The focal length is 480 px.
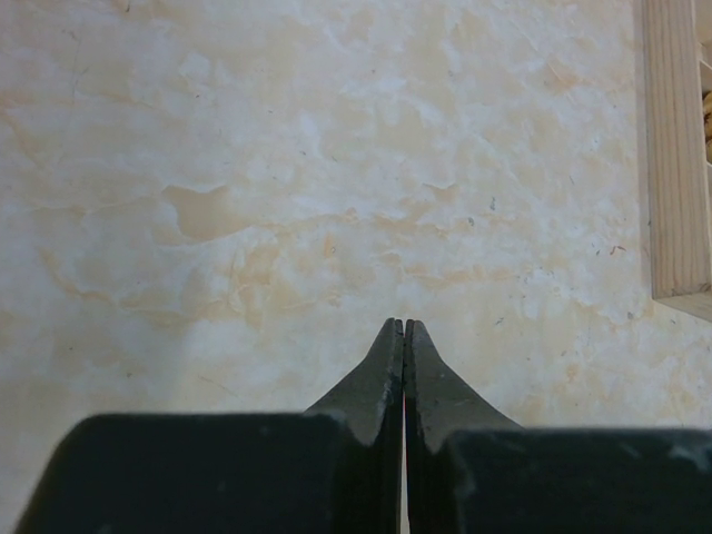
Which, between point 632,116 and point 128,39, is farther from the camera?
point 632,116

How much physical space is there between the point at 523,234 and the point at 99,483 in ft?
1.09

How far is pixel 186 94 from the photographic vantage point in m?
0.25

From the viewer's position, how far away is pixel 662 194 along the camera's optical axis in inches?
15.62

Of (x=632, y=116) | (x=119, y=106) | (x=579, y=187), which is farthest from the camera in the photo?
(x=632, y=116)

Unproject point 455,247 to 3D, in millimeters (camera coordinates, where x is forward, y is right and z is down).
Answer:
(305, 65, -13)

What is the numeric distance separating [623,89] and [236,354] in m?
0.42

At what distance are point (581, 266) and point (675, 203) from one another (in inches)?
4.64

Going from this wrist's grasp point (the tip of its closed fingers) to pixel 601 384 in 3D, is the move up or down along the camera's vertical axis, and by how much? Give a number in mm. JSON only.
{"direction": "down", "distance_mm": 67}

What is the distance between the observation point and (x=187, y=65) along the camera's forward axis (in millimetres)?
257

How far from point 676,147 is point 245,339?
397 mm

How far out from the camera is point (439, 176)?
0.31 metres

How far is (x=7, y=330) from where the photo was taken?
20.3cm

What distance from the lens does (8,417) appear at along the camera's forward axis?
7.78 inches

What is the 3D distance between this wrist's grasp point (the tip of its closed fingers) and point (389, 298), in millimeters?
129

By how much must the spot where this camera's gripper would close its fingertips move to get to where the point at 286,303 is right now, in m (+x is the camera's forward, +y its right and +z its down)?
(0.104, -0.050, -0.001)

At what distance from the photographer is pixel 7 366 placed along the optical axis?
7.90 inches

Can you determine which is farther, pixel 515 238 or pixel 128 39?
pixel 515 238

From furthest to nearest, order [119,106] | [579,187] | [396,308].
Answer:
1. [579,187]
2. [396,308]
3. [119,106]

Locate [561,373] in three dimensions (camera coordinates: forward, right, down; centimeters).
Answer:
(32.1, 14.3, 7.4)

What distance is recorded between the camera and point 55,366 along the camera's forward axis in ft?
0.68

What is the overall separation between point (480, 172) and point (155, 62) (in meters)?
0.20

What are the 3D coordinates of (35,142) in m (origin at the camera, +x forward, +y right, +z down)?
(0.221, -0.138, -0.054)

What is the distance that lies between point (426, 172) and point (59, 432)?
0.762ft

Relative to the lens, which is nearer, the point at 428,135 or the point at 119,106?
the point at 119,106

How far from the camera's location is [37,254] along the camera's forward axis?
21.3cm

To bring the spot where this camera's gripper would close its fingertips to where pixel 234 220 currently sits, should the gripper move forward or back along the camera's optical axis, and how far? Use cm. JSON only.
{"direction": "forward", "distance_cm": 10.1}
